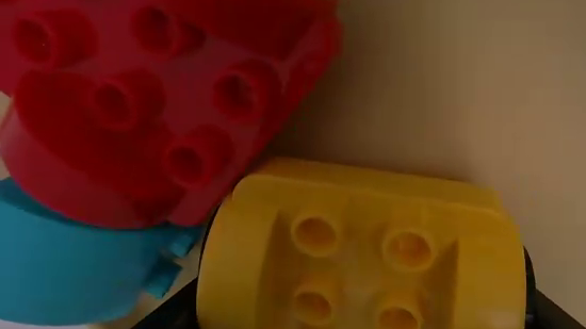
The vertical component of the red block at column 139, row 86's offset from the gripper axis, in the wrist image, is 5.0 centimetres up.
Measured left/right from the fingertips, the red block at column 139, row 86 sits 3.7 centimetres left.
